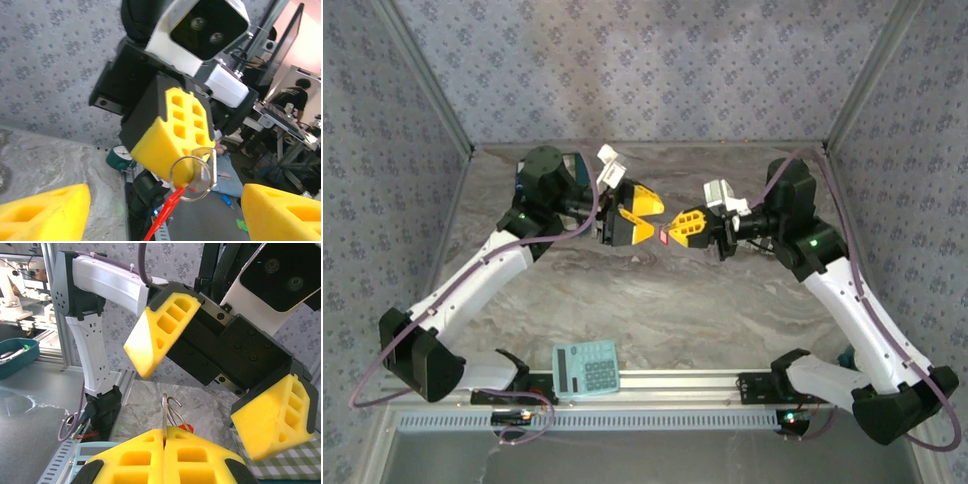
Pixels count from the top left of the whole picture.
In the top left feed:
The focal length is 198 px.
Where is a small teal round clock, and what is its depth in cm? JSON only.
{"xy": [119, 158], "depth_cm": 65.1}
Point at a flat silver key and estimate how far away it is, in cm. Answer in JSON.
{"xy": [209, 163], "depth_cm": 10.3}
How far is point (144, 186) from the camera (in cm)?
48.4
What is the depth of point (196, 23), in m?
0.127
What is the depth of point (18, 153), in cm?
54.7
